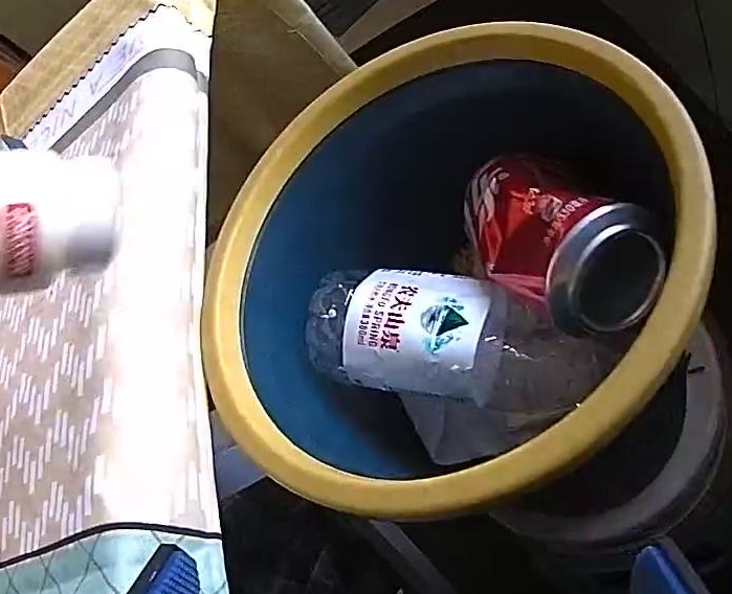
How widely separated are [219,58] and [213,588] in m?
0.45

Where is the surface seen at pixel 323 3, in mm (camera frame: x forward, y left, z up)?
(1710, 130, 842)

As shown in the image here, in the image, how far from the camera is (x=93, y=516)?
22.4cm

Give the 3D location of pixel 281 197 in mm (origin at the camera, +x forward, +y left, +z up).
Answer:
(336, 44, 53)

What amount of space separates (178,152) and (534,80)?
7.32 inches

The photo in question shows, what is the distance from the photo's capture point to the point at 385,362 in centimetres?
30.4

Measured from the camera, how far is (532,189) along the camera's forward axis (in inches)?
10.95

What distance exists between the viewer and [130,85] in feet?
1.22

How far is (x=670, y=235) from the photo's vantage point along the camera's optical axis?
9.43 inches

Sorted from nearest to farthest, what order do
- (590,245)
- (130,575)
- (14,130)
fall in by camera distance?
(130,575), (590,245), (14,130)

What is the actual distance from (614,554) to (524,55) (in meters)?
0.36

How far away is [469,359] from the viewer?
0.29 m

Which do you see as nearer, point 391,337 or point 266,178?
point 391,337

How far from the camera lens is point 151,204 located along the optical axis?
30.8 cm

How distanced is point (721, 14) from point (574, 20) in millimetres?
568

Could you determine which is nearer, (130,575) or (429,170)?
(130,575)

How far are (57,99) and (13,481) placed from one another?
0.31 meters

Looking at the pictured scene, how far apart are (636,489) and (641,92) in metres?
0.27

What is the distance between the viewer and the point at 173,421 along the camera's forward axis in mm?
254

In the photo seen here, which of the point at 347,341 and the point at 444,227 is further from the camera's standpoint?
the point at 444,227

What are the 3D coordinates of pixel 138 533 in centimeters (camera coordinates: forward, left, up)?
(21.9, 8.6, -8.6)

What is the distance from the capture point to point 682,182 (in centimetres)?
20.1

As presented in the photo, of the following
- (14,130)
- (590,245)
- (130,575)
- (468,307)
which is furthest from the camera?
(14,130)
